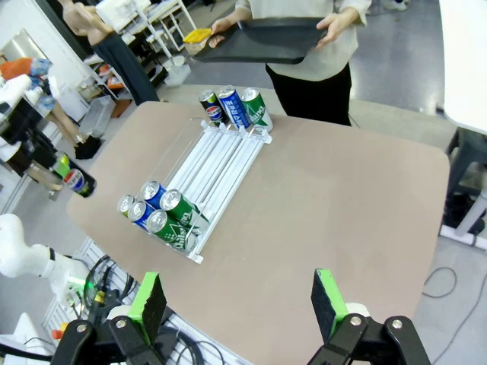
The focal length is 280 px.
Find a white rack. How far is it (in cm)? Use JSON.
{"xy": [208, 178], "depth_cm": 74.6}
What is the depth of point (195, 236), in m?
0.63
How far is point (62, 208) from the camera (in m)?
2.58
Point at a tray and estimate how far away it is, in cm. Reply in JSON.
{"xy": [271, 39], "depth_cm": 69.1}
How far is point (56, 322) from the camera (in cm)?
87.0
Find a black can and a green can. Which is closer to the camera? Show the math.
Black can: pixel (208, 99), depth: about 76.3 cm
Green can: pixel (251, 98), depth: about 66.6 cm
Depths: 66.6 < 76.3
Closer to the camera: green can
